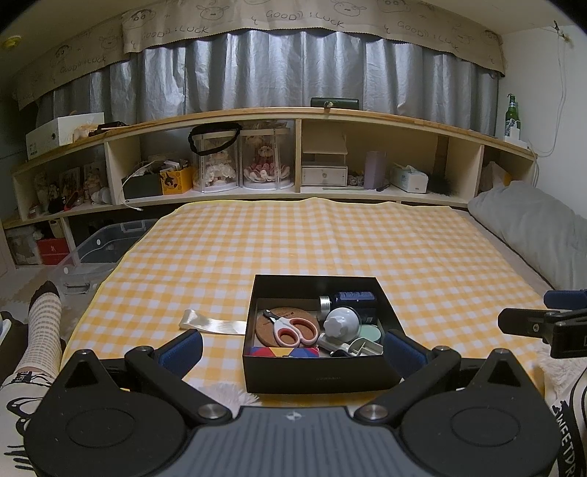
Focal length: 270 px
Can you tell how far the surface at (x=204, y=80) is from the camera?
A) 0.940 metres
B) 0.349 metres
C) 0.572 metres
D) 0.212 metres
A
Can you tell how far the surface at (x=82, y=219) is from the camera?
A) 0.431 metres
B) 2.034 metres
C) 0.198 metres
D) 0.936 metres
D
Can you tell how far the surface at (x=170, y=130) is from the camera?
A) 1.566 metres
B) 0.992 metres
B
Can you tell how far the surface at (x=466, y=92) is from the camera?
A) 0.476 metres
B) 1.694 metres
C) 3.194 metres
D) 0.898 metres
D
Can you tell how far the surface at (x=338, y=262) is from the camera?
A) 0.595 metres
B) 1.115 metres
A
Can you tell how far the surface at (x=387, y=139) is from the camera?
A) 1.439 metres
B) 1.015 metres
B
